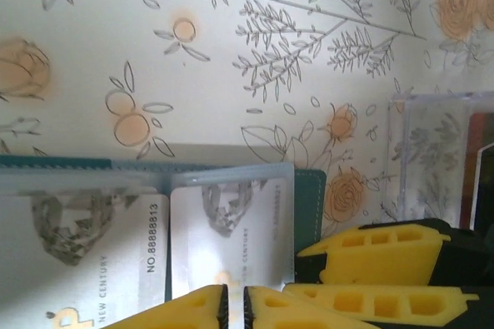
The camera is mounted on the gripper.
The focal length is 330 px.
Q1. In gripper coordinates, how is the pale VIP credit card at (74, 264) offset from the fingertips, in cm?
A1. Left by 5.1 cm, then up by 0.4 cm, then forward by 1.0 cm

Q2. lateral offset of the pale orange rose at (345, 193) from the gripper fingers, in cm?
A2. Right by 5.9 cm

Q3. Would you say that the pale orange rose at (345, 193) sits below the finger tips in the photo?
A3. No

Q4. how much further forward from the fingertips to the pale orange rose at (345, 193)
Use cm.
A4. 8.4 cm

